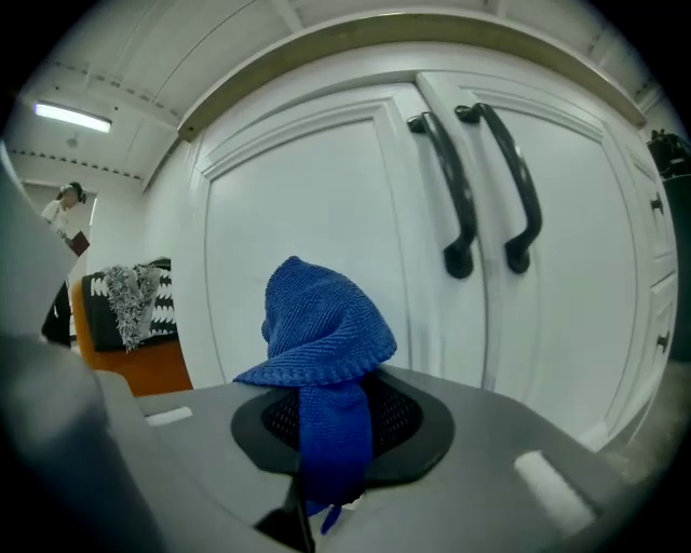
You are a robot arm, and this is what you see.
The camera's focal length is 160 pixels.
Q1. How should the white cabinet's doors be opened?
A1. Pull gently on the handles.

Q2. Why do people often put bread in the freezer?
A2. Freezing bread keeps it from going stale or mouldy for much longer.

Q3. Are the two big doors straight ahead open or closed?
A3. They're closed.

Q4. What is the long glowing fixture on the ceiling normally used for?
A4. It's used to light up the room.

Q5. In this image, which is closer: the surface at (377,265) or the blue cloth at (323,325)?
A5. blue cloth at (323,325)

